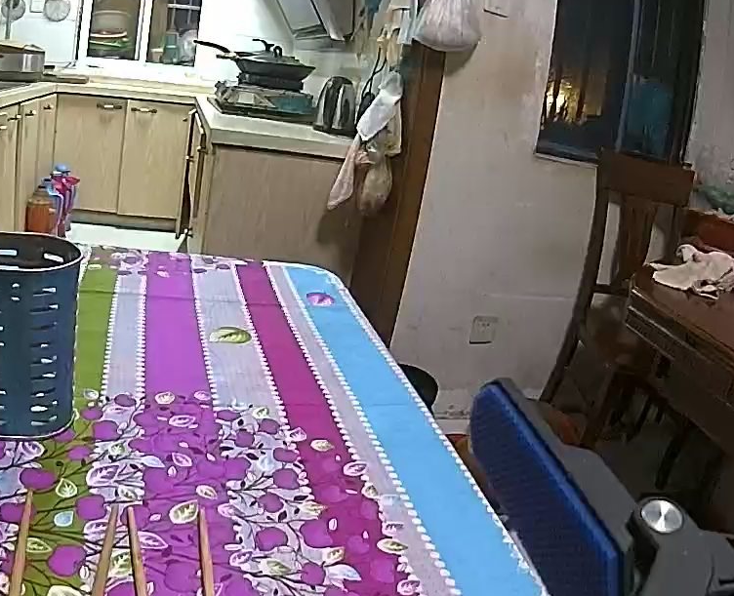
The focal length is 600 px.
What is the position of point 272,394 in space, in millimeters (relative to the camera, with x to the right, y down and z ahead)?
(-84, 89, 542)

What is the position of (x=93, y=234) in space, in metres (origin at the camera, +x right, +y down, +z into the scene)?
(-1.455, -0.327, 2.956)

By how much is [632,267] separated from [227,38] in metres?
2.696

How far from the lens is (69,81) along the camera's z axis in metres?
2.876

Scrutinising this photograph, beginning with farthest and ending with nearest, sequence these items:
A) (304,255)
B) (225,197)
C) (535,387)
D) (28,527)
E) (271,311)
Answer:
(535,387)
(304,255)
(225,197)
(271,311)
(28,527)

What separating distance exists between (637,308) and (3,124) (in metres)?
2.162

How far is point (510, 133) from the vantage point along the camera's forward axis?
5.598 feet

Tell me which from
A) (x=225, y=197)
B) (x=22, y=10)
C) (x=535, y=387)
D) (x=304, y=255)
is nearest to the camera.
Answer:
(x=225, y=197)

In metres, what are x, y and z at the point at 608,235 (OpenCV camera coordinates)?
(0.840, -0.188, 1.939)

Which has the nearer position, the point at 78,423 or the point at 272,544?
the point at 272,544

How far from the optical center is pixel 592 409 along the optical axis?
5.951 feet

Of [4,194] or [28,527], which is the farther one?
[4,194]

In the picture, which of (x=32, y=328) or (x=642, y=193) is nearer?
(x=32, y=328)

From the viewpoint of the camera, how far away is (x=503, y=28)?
1575 millimetres

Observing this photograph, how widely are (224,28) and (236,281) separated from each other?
3102mm

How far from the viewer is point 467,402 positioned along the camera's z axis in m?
2.036

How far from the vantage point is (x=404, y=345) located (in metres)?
1.857

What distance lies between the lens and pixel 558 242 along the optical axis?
1.919 metres

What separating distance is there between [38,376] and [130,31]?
355.7 cm

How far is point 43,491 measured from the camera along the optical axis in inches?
13.62

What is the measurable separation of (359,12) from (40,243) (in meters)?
2.109

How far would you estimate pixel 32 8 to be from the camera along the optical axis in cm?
284.8

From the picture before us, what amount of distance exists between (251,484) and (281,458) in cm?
4.3
